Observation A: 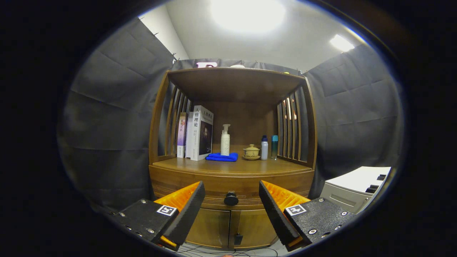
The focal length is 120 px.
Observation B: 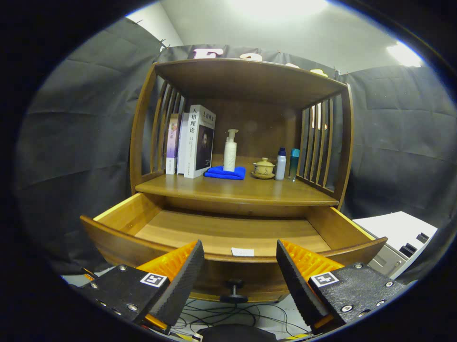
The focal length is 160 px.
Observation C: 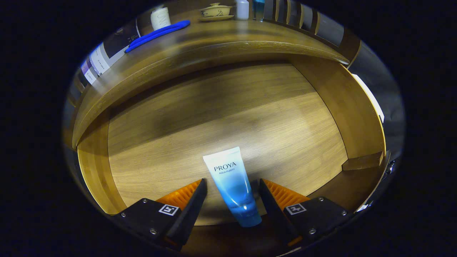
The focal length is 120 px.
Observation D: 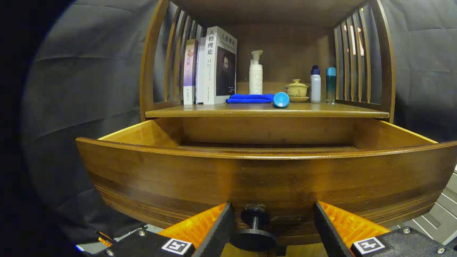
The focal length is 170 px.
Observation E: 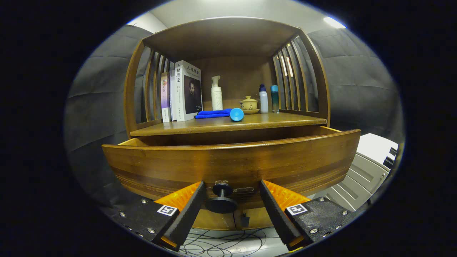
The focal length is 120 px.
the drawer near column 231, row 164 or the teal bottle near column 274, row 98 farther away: the teal bottle
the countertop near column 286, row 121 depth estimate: 230 millimetres
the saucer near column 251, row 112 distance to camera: 442 millimetres
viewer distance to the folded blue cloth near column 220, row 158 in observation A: 485 millimetres
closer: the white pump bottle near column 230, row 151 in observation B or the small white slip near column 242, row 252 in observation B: the small white slip
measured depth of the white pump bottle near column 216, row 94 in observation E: 444 millimetres
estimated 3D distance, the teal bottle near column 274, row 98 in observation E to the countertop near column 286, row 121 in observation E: 293 millimetres
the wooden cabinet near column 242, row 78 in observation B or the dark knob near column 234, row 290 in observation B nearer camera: the dark knob
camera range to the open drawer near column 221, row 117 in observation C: 168 millimetres
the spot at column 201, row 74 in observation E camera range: 512 millimetres
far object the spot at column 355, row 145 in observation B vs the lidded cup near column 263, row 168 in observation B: the spot at column 355, row 145 in observation B
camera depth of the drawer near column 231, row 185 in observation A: 287 millimetres
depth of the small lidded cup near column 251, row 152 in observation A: 527 millimetres
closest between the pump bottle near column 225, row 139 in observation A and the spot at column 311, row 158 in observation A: the spot at column 311, row 158 in observation A
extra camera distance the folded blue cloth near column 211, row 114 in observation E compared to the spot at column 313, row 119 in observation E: 181 millimetres
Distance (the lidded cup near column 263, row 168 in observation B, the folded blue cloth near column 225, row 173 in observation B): 138 millimetres
